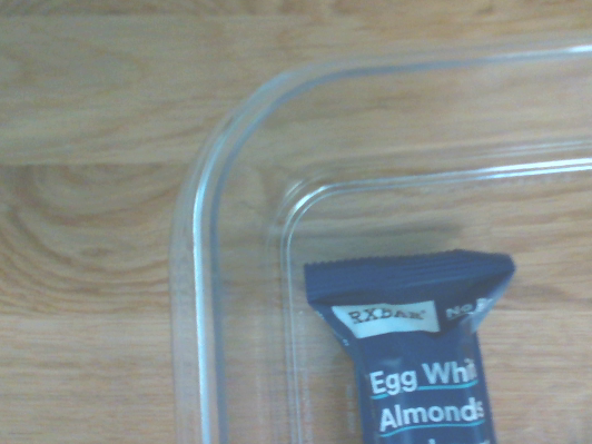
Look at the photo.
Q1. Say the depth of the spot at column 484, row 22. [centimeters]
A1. It's 23.9 centimeters away.

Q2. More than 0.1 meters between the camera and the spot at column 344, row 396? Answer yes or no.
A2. yes

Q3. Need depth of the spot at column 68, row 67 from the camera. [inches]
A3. 9.4 inches, roughly.

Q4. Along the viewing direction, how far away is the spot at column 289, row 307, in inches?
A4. Around 9.2 inches.

